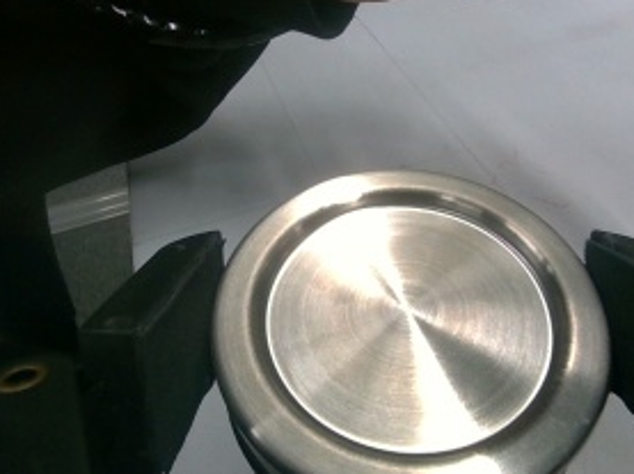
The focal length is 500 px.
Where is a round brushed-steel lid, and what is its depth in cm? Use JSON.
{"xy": [410, 342], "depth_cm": 7.9}
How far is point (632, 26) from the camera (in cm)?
39.8
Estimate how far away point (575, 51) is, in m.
0.375
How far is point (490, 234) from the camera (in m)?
0.090
